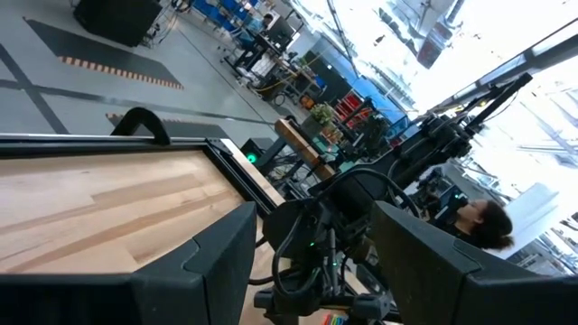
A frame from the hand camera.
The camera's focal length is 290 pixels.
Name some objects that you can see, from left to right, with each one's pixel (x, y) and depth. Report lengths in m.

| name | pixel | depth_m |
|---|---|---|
| black floor mat | [62, 43] | 2.320 |
| black floor mat | [175, 128] | 2.629 |
| blue storage bin | [217, 17] | 5.412 |
| office chair | [234, 32] | 5.387 |
| black box | [254, 148] | 2.286 |
| computer monitor | [281, 32] | 5.213 |
| potted plant | [321, 115] | 1.924 |

